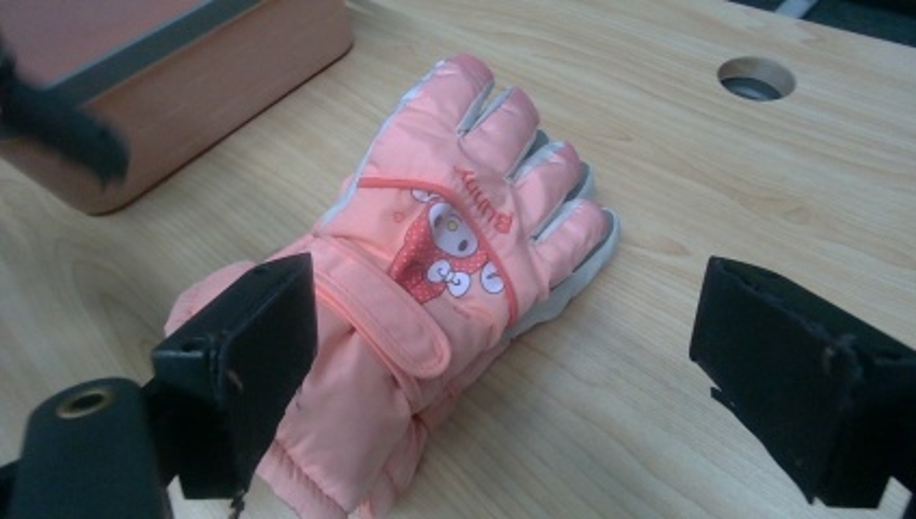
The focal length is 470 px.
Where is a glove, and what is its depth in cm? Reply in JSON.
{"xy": [463, 238], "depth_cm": 18.9}
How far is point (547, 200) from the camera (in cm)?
21.2
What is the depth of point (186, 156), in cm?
33.0
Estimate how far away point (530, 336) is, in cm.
23.9
